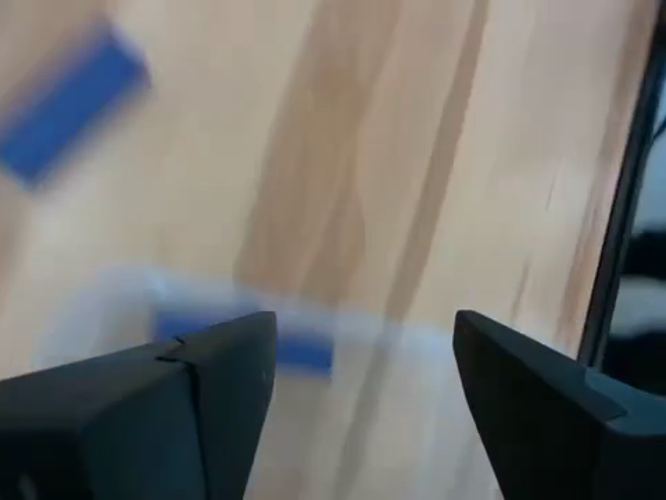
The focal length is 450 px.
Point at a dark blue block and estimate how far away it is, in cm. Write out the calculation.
Pixel: (25, 145)
Edges: (4, 168), (128, 50)
Size in the image = sqrt((128 - 4)^2 + (168 - 50)^2) = 171 px
Real size ≈ 7.6 cm
Distance from the camera = focal length * real size / size in the image = 450 * 7.6 / 171 = 20.0 cm
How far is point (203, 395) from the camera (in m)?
0.066
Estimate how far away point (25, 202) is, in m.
0.195
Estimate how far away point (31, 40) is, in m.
0.196
